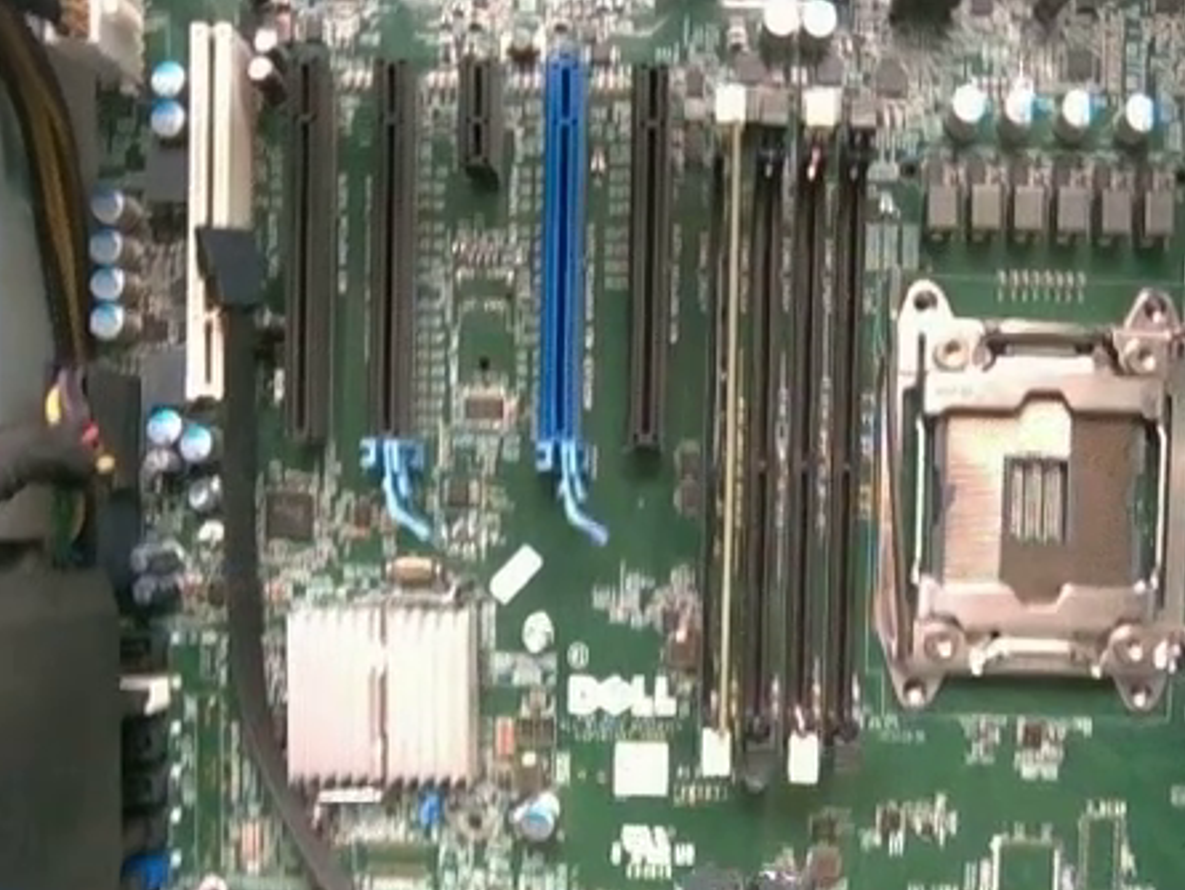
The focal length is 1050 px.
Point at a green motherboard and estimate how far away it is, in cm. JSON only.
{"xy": [1031, 824], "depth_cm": 26.1}
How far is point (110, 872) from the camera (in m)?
0.233
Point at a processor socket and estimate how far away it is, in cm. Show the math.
Pixel: (1037, 438)
Endpoints: (1032, 671), (1036, 319)
Apparent span = √((1036 − 1032)² + (671 − 319)²) = 352 px
Physical span ≈ 8.5 cm
Distance = focal length × physical span ÷ apparent span = 1050 × 8.5 ÷ 352 = 25.4 cm
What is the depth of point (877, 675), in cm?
26.0
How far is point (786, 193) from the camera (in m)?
0.253
